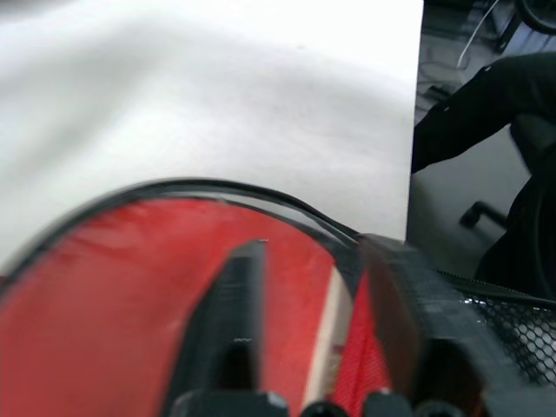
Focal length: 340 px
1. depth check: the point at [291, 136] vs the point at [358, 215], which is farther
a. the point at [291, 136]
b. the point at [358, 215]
a
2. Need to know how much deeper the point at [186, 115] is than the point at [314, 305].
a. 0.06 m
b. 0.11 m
b
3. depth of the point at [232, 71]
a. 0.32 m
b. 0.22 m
a
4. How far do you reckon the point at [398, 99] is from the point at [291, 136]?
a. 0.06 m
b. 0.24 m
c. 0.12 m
c
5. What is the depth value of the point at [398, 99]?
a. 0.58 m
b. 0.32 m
b
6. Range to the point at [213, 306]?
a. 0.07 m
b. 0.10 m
a
